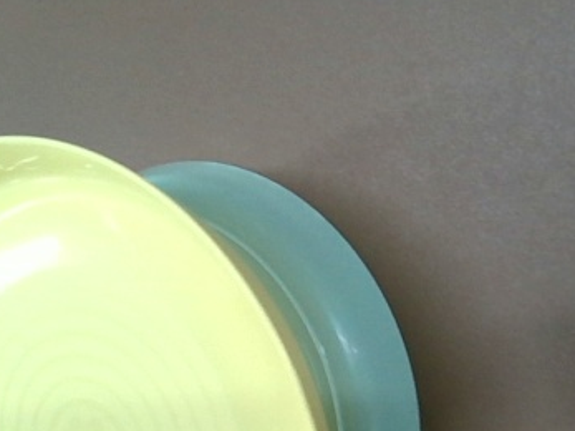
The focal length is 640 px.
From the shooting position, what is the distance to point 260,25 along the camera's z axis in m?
0.23

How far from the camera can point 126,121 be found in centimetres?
26.6

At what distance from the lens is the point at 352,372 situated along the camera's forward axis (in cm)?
19.8

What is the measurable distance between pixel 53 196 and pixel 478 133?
131 mm

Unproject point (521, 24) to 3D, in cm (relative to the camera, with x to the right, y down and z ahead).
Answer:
(6.7, -5.5, 18.1)

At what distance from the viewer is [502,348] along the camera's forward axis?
18.2cm

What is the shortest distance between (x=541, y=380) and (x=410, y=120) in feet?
0.29

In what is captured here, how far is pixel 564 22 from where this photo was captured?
17.5 centimetres

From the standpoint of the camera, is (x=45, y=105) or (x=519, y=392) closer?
(x=519, y=392)

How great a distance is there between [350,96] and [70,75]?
13.1 centimetres

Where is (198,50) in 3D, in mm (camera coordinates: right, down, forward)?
(-31, -59, 246)

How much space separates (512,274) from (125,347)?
4.72 inches

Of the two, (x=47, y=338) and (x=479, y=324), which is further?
(x=47, y=338)

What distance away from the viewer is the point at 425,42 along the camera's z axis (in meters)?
0.20

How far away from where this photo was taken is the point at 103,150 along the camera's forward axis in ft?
0.90

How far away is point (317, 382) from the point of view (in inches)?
7.65

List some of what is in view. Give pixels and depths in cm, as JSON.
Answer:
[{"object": "green plate", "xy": [362, 360], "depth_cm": 19.9}, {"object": "yellow plate", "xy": [63, 410], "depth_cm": 21.7}]

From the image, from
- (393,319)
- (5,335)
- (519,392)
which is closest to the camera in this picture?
(519,392)
